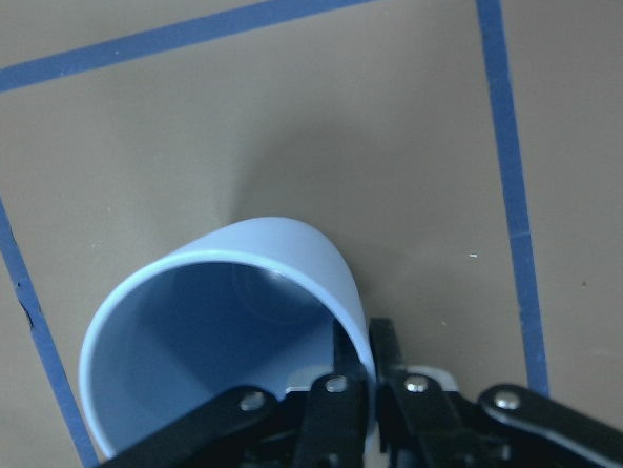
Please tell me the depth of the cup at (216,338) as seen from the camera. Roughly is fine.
21 centimeters
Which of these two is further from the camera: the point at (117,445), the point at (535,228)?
The point at (535,228)
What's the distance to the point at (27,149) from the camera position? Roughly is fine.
23 centimeters
